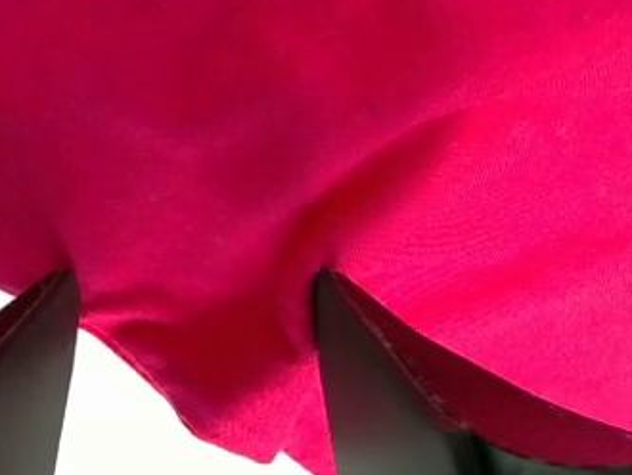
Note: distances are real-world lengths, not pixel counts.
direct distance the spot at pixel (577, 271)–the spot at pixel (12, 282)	120 millimetres
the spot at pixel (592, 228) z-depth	170 millimetres
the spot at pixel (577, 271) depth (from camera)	175 millimetres
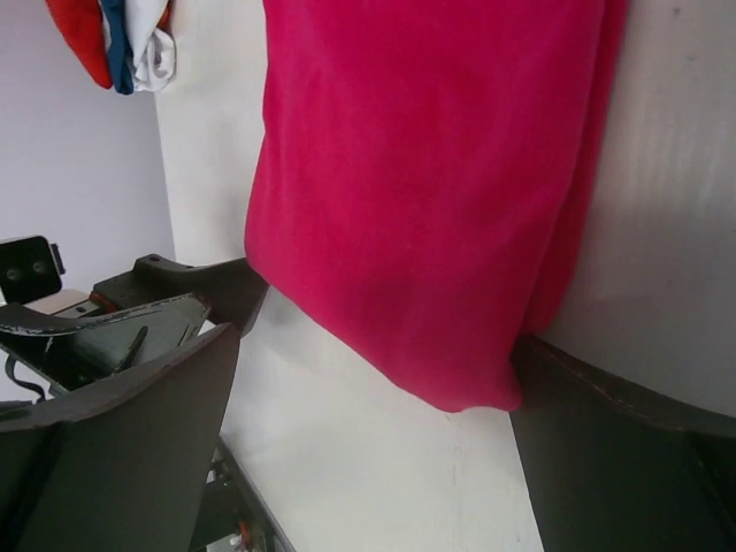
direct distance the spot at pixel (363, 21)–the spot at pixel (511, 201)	84 millimetres
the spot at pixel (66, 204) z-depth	626 millimetres
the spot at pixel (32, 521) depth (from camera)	64 millimetres
